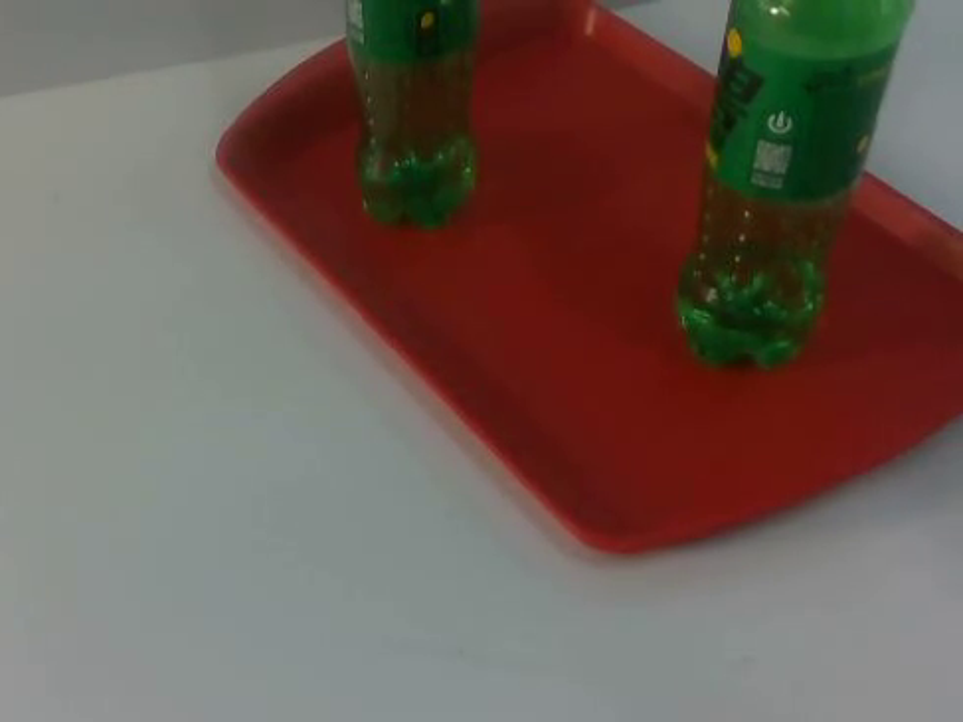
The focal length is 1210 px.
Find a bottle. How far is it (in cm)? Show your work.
Position in the image: (807, 64)
Endpoints: (706, 161), (852, 190)
Size in the image = √((852 − 706)² + (190 − 161)²) = 149 px
Actual size ≈ 5.5 cm
Distance = focal length × actual size / size in the image = 1210 × 5.5 / 149 = 44.7 cm
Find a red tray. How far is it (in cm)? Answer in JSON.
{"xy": [530, 311], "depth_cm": 57.2}
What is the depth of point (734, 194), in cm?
48.3
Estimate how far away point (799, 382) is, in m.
0.53
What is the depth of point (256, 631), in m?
0.47
